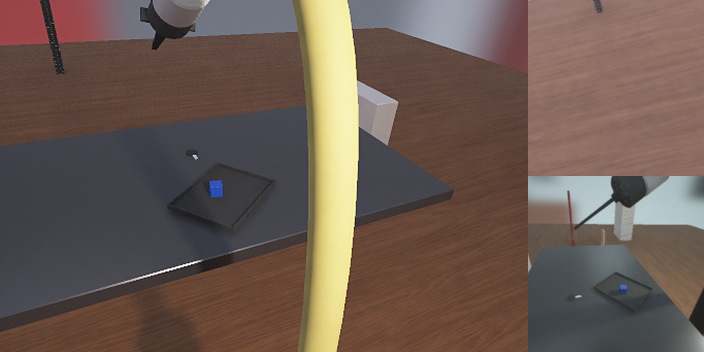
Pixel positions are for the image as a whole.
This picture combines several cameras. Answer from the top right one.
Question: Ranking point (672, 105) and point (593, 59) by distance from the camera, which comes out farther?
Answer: point (593, 59)

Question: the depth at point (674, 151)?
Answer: roughly 1.53 m

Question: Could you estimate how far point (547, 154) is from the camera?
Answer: roughly 1.74 m

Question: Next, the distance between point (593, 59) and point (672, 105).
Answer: roughly 0.95 m

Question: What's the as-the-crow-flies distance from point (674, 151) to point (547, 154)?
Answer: roughly 0.72 m

